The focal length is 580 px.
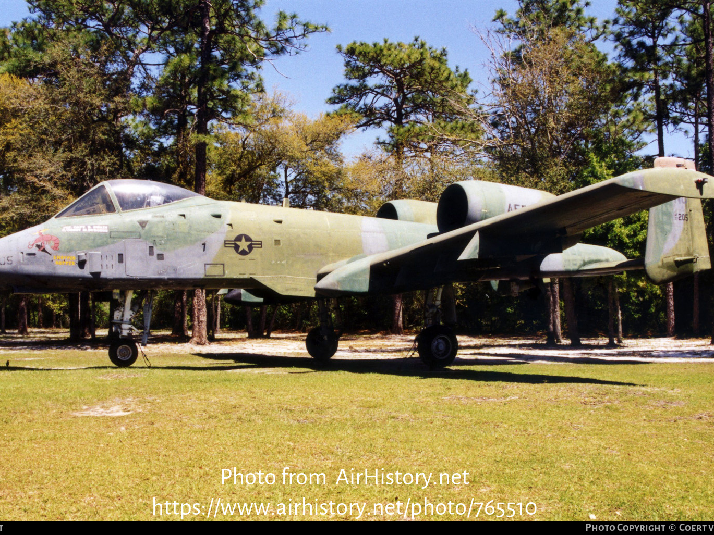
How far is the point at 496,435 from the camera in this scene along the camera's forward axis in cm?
623

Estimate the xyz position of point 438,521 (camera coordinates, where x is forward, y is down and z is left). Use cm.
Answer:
(392, 170, -54)

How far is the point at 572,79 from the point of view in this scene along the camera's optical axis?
24.6 metres

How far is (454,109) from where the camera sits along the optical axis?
1309 inches

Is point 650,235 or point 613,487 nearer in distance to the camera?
point 613,487

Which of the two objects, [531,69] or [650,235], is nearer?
[650,235]

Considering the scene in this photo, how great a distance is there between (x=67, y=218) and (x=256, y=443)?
8059mm

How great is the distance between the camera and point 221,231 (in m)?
12.8

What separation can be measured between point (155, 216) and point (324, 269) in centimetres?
393

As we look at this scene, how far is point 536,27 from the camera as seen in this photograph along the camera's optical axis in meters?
27.1

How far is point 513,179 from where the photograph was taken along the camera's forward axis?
2309 cm

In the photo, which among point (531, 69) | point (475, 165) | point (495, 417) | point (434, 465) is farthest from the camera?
point (475, 165)

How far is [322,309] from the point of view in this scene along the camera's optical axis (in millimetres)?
13962

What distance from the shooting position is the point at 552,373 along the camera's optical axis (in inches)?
476

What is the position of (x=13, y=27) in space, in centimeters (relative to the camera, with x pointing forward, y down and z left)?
(3291, -1368, 1957)

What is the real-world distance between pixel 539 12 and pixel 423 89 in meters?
9.59

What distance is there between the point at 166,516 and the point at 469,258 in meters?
8.31

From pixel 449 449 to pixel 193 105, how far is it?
25.0 m

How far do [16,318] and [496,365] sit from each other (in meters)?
52.5

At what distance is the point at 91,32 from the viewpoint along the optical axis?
27937mm

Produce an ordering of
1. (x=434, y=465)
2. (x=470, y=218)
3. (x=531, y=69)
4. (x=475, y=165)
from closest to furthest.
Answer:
(x=434, y=465) → (x=470, y=218) → (x=531, y=69) → (x=475, y=165)

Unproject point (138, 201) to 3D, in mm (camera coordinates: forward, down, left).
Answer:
(12311, -1407, 4642)
